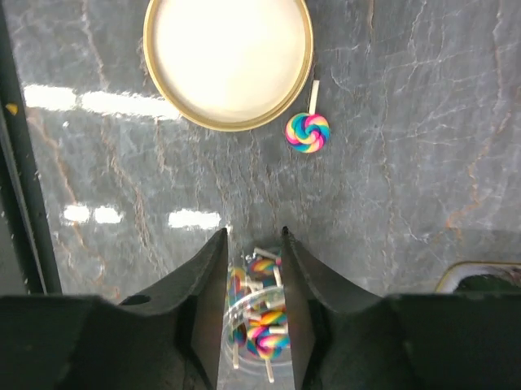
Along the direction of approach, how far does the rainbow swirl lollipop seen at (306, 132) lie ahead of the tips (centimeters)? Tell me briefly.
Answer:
Approximately 7.5 cm.
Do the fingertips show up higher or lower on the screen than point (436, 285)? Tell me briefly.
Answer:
In the camera image, the fingertips appear higher than point (436, 285).
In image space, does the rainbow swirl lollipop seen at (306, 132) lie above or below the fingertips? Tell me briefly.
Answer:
The rainbow swirl lollipop seen at (306, 132) appears above the fingertips in the photo.
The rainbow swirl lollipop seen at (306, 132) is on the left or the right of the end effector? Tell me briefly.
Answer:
My answer: right.
